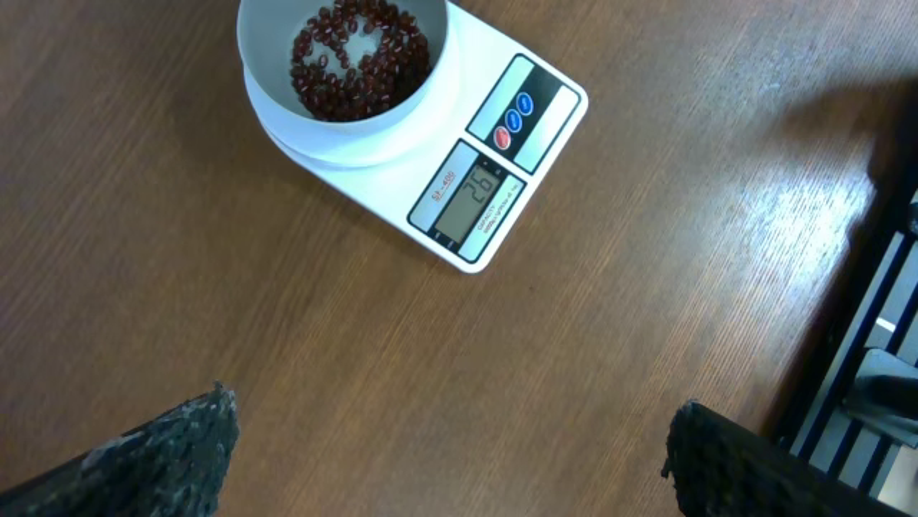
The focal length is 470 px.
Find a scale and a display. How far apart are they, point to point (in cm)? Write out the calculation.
Scale: at (445, 173), depth ≈ 31.4 cm
Display: at (476, 191), depth ≈ 31.6 cm
Offset across the image ≈ 2.5 cm
Depth offset = 31.6 − 31.4 = 0.2 cm
Straight-line distance = √(offset across the image² + depth offset²) = √(2.5² + 0.2²) = 2.5 cm
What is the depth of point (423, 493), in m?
0.31
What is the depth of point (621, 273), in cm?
32.6
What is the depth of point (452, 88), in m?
0.32
